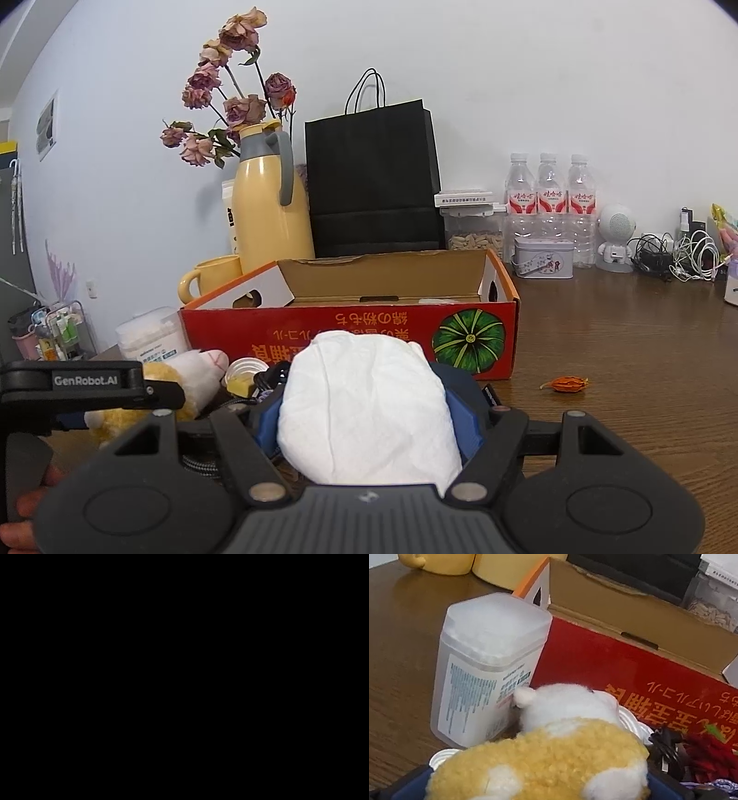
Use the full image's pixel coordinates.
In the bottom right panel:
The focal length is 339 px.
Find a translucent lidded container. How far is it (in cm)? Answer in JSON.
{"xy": [489, 664], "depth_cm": 16.1}
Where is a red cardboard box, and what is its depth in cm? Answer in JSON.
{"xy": [665, 692], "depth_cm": 25.0}
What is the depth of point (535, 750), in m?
0.116
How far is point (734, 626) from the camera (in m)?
0.544
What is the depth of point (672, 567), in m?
0.541
